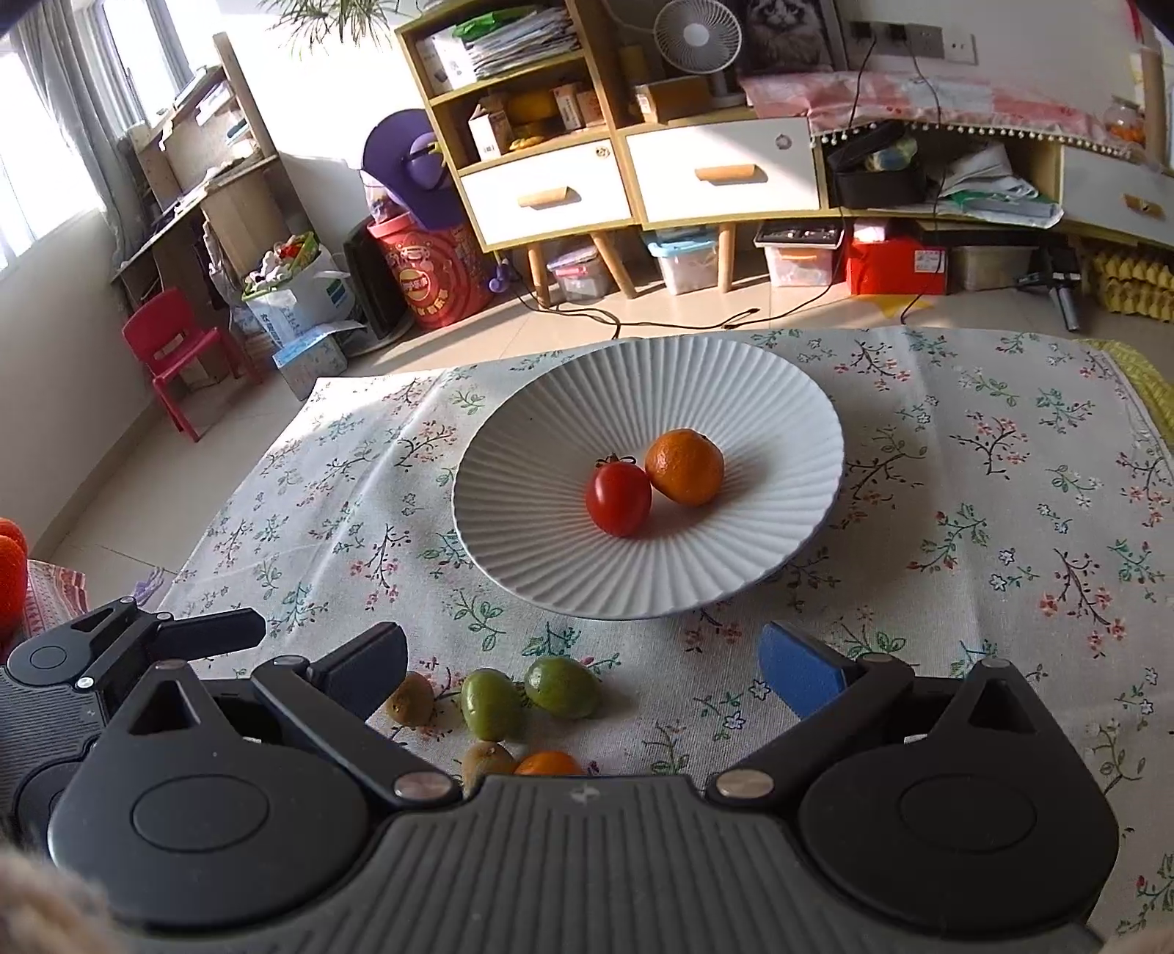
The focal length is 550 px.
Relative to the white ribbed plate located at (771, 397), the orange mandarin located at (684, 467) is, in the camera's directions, 57 mm left, 42 mm down and 29 mm back.
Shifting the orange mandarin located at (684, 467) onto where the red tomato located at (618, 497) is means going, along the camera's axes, 32 mm left, 15 mm down and 4 mm forward.
